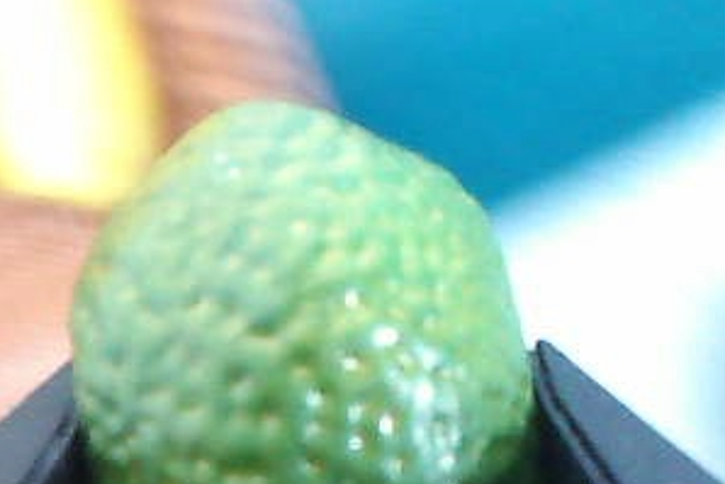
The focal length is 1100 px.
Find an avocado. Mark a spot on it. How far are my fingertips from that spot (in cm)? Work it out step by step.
Where the fingertips would meet: pixel (333, 376), depth ≈ 12.3 cm
Avocado: pixel (302, 439), depth ≈ 8.8 cm
Ahead = object depth - fingertip depth = 8.8 - 12.3 = -3.5 cm
Right of the fingertips ≈ -0.3 cm
Down from the fingertips ≈ -0.4 cm
Distance = √(ahead² + right² + down²) = √((-3.5)² + (-0.3)² + (-0.4)²) = 3.5 cm
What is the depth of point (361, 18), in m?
0.340
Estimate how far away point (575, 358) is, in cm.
32.4
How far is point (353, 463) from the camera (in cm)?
8.8
